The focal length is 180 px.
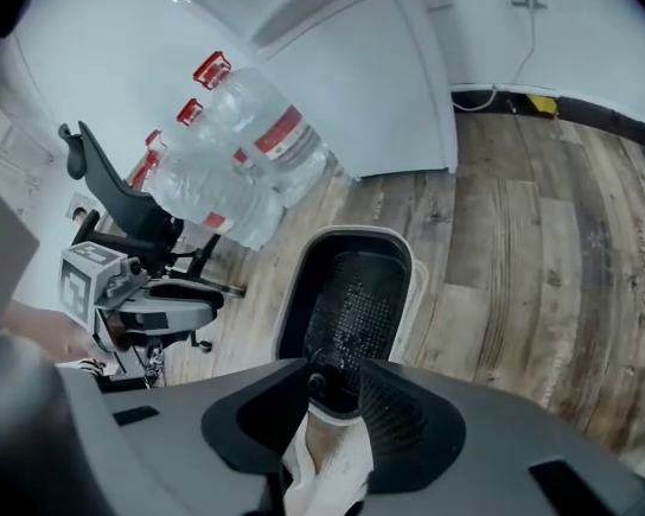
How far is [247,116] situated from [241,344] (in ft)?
2.554

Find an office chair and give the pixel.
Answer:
(132,212)

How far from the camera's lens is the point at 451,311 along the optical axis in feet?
0.897

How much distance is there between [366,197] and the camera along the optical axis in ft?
1.595

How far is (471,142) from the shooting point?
34.1cm

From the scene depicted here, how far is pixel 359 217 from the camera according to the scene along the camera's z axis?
0.479 meters

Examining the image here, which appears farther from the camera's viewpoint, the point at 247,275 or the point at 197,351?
the point at 197,351

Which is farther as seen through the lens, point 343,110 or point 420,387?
point 343,110

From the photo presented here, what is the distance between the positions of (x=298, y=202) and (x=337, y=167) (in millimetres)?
192

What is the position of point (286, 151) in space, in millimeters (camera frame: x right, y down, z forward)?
(-123, -357, 556)

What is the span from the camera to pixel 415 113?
10.06 inches

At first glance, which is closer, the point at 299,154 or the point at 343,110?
the point at 343,110

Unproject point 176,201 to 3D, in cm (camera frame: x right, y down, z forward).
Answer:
(-43.4, -17.4, 44.6)

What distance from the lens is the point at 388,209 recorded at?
17.03 inches

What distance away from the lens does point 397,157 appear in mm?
376

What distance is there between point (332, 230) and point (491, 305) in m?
0.309

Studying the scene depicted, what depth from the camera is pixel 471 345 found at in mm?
230

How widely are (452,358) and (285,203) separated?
0.707 metres
